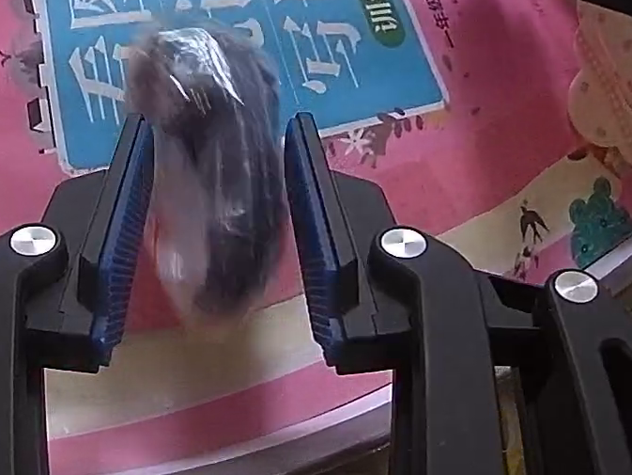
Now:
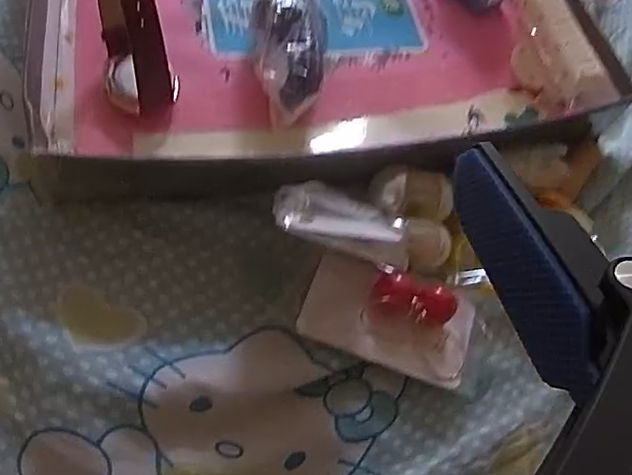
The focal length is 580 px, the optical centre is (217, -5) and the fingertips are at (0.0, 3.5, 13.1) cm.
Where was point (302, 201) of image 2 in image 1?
out of view
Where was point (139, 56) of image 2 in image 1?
out of view
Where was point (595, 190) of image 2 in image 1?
out of view
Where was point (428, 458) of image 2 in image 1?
out of view
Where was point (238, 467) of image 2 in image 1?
out of view
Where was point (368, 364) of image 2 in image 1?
out of view
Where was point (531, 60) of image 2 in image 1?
[601, 105]
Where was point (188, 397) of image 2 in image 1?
out of view
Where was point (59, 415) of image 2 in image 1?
out of view
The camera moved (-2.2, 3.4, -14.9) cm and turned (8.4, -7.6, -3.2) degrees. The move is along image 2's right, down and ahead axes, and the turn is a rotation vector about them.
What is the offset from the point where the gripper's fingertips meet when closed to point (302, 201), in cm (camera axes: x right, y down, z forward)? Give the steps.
Same point in image 1: out of view, so can't triangulate
Estimated depth ≈ 16.9 cm
Right of the camera ≈ 2.6 cm
Down from the camera ≈ 6.3 cm
Offset = (right, down, depth) - fingertips = (2.6, 6.3, 16.9) - (0.0, 3.5, 13.1) = (2.6, 2.8, 3.8) cm
Between the fingers? no
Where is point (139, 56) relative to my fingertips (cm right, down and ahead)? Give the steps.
Same point in image 1: out of view, so can't triangulate
Estimated depth ≈ 23.5 cm
Right of the camera = (x - centre x) · depth / focal length = (139 - 217) · 23.5 / 580 = -3.2 cm
Down from the camera = (y - centre y) · depth / focal length = (56 - (-5)) · 23.5 / 580 = 2.5 cm
Offset = (right, down, depth) - fingertips = (-3.2, 2.5, 23.5) - (0.0, 3.5, 13.1) = (-3.2, -1.0, 10.4) cm
Between the fingers? no
